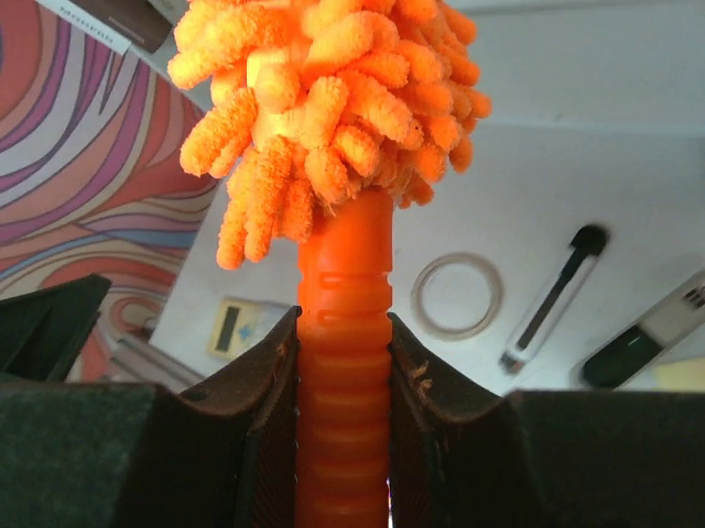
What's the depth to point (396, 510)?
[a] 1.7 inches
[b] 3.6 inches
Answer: b
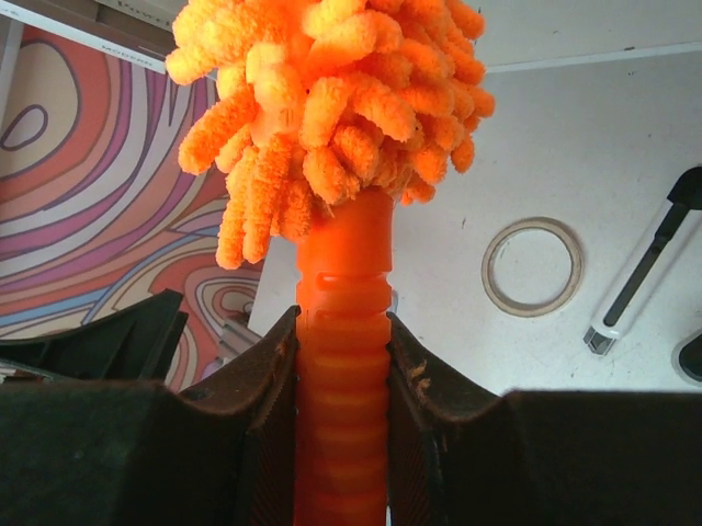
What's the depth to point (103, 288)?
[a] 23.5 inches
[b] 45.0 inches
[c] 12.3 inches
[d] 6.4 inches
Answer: a
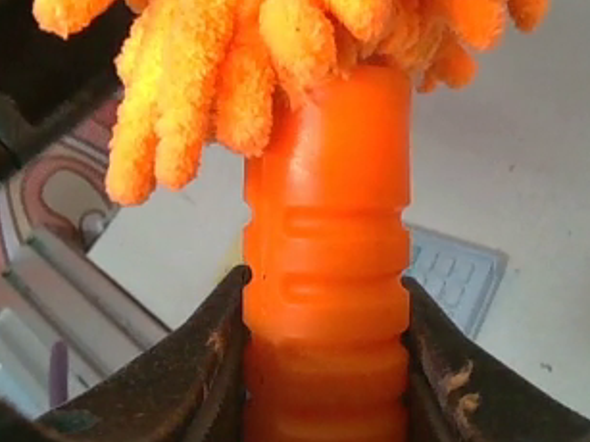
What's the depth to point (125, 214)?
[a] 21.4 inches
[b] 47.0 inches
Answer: a
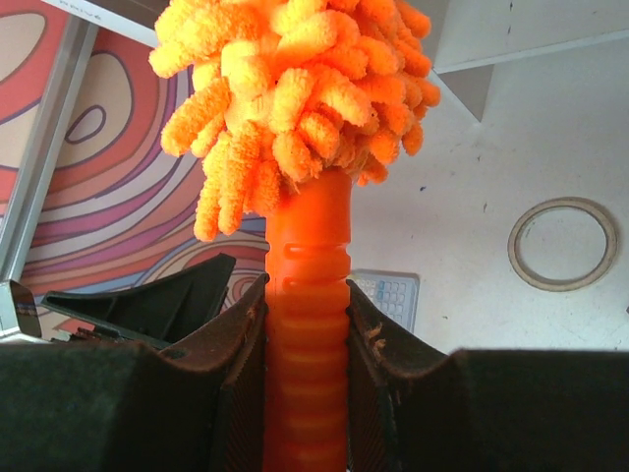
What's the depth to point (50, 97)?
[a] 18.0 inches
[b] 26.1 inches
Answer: a
